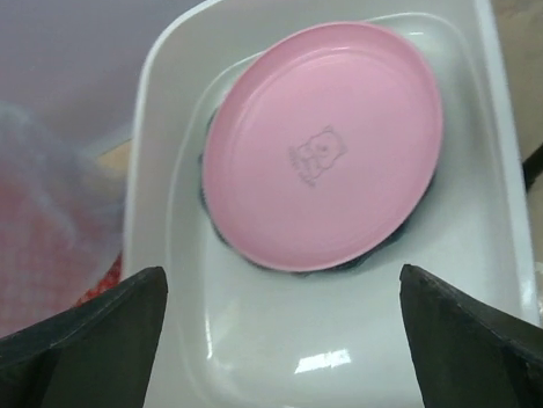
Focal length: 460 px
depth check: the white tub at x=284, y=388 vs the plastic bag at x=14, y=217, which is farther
The white tub
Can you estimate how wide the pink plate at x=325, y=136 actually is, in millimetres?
201 millimetres
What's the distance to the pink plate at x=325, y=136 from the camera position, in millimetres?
366 millimetres
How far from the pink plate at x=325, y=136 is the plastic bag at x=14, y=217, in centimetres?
22.6 centimetres
